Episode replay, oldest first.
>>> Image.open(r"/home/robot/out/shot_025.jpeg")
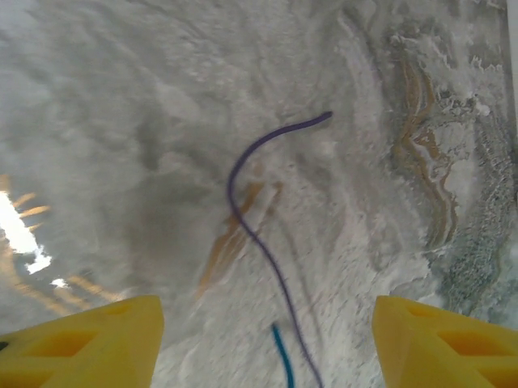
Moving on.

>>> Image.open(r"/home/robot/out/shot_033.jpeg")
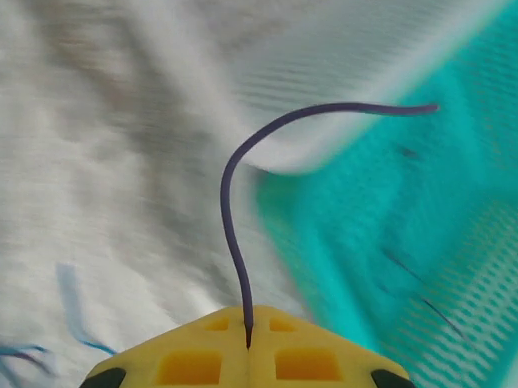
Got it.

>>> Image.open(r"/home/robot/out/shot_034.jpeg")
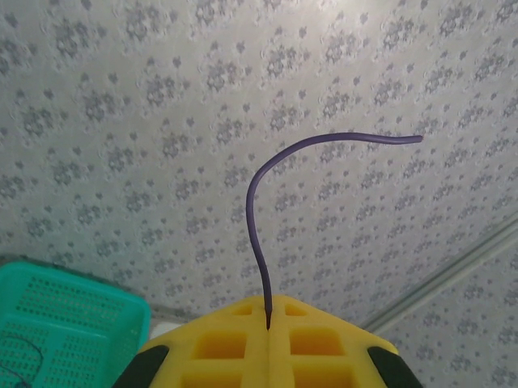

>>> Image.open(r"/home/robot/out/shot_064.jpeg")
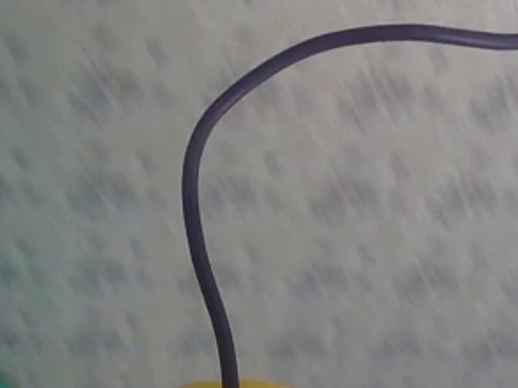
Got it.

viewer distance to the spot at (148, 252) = 534 millimeters
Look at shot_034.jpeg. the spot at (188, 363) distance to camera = 59 millimeters
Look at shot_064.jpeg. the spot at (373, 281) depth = 563 millimeters
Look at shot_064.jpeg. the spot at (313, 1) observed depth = 404 millimeters
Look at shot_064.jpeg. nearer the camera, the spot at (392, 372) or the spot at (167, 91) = The spot at (167, 91)
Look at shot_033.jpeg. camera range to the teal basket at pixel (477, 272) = 392 millimeters
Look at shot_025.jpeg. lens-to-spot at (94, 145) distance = 98 millimeters
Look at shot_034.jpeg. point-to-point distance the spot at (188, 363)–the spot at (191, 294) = 714 millimeters
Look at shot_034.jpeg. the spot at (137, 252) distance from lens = 617 millimeters
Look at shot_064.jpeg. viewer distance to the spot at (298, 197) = 503 millimeters
